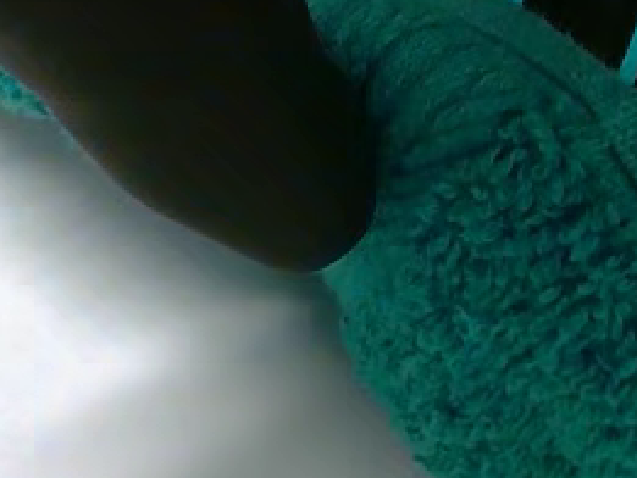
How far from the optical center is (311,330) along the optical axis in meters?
0.18

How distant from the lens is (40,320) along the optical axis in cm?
17.5

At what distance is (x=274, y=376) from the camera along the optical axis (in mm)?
175

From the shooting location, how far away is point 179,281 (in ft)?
0.61

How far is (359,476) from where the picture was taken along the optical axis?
0.17 metres

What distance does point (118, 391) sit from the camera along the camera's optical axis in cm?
16.9

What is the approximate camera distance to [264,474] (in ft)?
0.53

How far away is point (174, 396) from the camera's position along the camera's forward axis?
0.556 ft

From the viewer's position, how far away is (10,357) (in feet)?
0.56

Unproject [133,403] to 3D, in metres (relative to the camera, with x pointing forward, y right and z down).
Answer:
(0.168, -0.031, 0.028)
